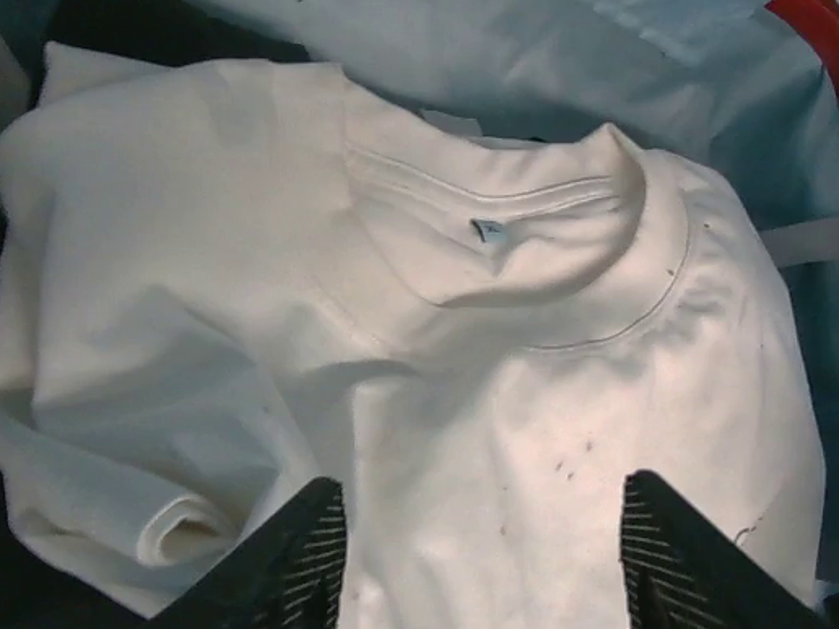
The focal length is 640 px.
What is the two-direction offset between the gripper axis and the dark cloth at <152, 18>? Left by 0.117 m, up by 0.056 m
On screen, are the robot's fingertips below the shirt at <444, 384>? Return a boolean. True
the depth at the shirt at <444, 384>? About 0.224 m
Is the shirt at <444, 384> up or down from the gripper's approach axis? Down
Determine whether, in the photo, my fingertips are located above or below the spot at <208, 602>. Above
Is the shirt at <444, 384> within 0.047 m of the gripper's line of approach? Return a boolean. False
